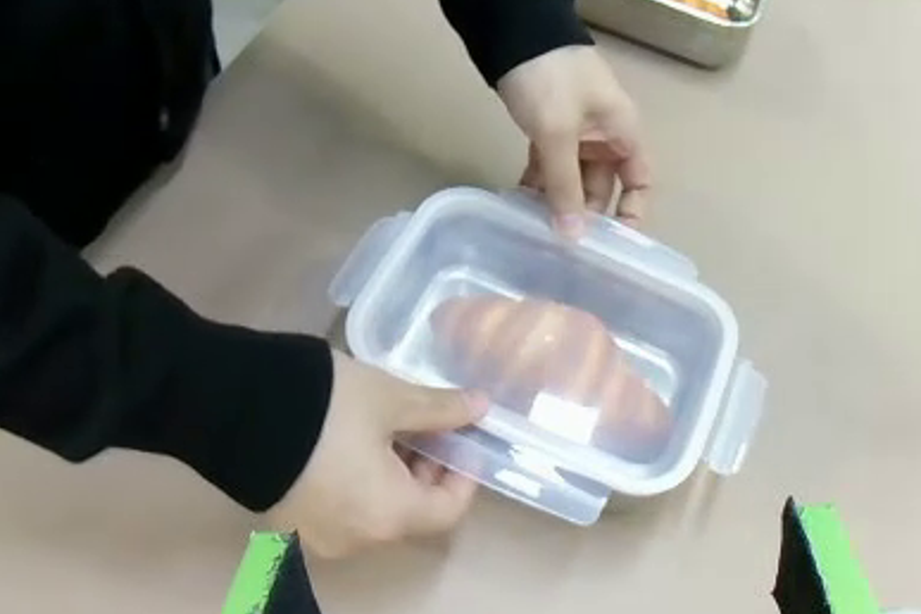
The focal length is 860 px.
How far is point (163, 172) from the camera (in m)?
0.54
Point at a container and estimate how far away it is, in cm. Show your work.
Pixel: (598, 343)
Opposite edges: (352, 254), (746, 451)
Size in pixels = √((746 - 352)² + (451 - 254)²) = 441 px
Physical size ≈ 24.3 cm
Distance = focal length · physical size / size in pixels = 860 · 24.3 / 441 = 47.4 cm
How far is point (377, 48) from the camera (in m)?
0.63
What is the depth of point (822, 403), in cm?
51.5
